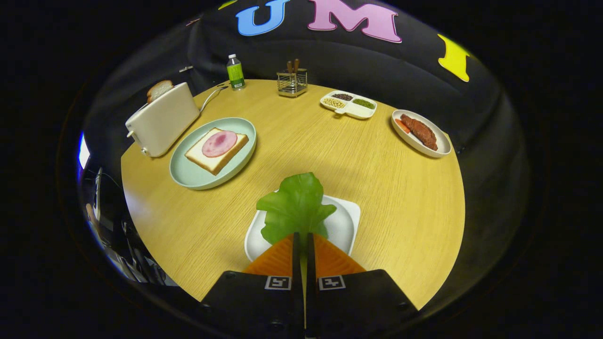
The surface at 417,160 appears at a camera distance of 28.2 cm.
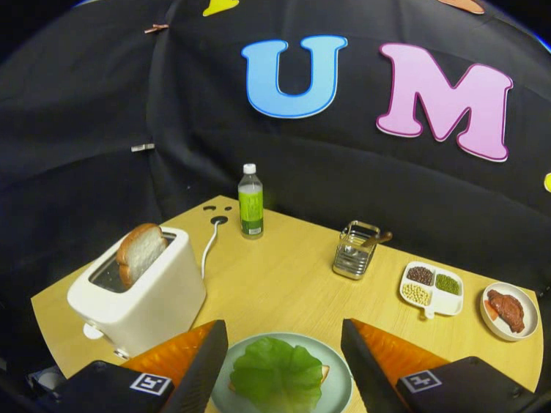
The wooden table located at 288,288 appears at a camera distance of 44.2 cm.
